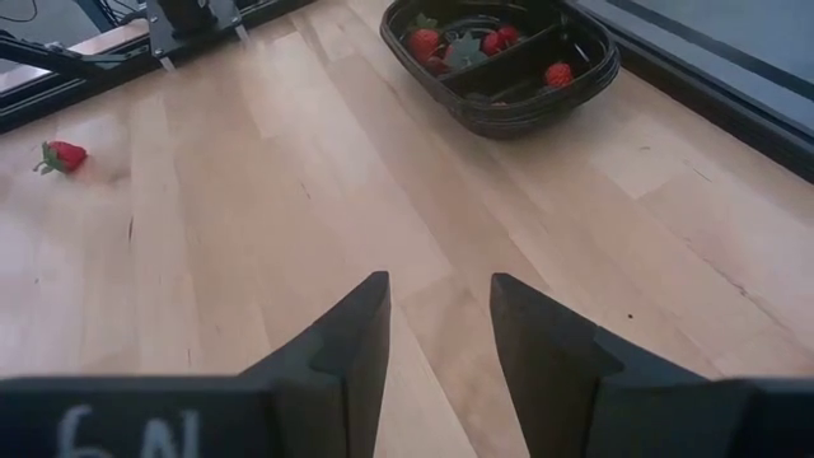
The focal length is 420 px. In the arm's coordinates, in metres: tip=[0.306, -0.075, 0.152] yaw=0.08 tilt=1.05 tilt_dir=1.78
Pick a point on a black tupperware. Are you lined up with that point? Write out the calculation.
Black tupperware: pixel (566, 38)
Going straight down, the gripper lands at: (486, 435)
Error right in the picture: about 0.112 m
Error up in the picture: about 0.321 m
Picture right, in the arm's axes = (cos(yaw), sin(yaw)) = (cos(0.08), sin(0.08)) = (0.997, 0.080)
Picture up, in the arm's axes = (-sin(yaw), cos(yaw)) = (-0.080, 0.997)
Move = error right * picture right + error up * picture up = 0.112 * (0.997, 0.080) + 0.321 * (-0.080, 0.997) = (0.086, 0.329) m
New position = tip + move = (0.306, -0.075) + (0.086, 0.329) = (0.392, 0.254) m
Distance to move = sqrt(0.086^2 + 0.329^2) = 0.340 m
Lined up (within 0.02 m)? 0.340 >= 0.02, so no
